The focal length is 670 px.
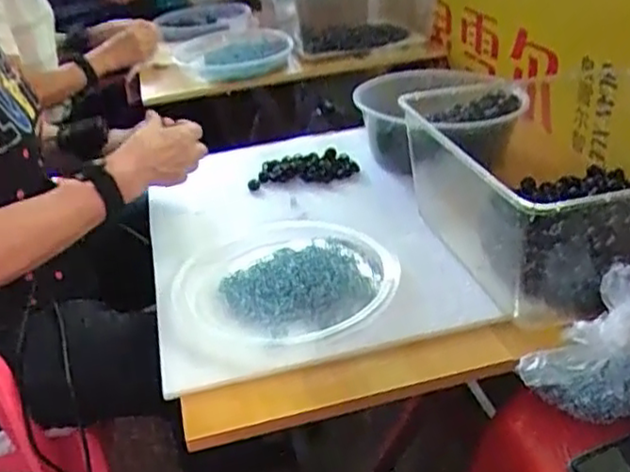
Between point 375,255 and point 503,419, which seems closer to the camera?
point 503,419

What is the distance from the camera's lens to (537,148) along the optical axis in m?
1.08

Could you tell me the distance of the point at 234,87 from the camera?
1.33m

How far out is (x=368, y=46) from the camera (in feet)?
4.64

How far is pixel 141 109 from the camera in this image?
1268mm

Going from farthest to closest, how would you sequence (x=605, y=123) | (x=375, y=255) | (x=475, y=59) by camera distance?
(x=475, y=59) > (x=605, y=123) > (x=375, y=255)

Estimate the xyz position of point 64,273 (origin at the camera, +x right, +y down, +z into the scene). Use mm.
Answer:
(-321, 48, 856)

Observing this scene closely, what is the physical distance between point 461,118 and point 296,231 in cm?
30.1

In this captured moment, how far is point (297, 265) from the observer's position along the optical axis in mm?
716

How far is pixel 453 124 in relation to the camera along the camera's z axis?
905 mm

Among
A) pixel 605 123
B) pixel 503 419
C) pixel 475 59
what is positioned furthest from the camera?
pixel 475 59

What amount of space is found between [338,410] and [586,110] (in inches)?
23.96

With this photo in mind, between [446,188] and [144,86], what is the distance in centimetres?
66.7

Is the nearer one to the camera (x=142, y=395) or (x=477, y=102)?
(x=142, y=395)

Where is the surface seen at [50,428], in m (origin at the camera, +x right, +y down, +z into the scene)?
(-0.313, 0.228, 0.790)

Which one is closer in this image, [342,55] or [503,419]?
[503,419]

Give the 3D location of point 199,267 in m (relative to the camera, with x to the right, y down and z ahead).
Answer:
(-0.129, 0.035, 0.746)

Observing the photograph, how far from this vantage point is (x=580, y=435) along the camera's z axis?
2.035 ft

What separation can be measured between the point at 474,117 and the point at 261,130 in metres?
0.79

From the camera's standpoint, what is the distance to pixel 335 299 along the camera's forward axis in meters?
0.69

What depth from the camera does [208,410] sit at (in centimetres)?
64.3

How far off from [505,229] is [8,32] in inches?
39.25

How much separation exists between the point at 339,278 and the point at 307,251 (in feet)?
0.18
